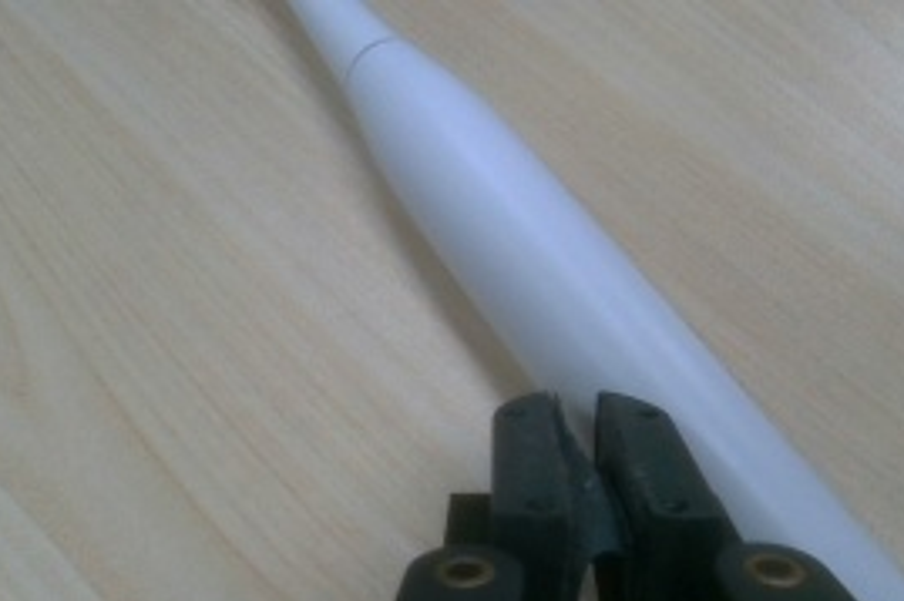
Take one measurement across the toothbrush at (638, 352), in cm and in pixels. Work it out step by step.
Real span ≈ 2.0 cm
Edges: (572, 411), (678, 318)
Span in the image = sqrt((678 - 572)^2 + (411 - 318)^2) = 141 px
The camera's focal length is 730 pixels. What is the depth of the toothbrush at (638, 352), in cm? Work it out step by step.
Distance from the camera = focal length * real span / span in the image = 730 * 2.0 / 141 = 10.4 cm
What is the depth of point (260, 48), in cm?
16.0
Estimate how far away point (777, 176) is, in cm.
15.0
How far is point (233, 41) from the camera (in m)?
0.161
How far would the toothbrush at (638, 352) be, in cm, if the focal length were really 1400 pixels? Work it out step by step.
Distance from the camera = focal length * real span / span in the image = 1400 * 2.0 / 141 = 19.9 cm
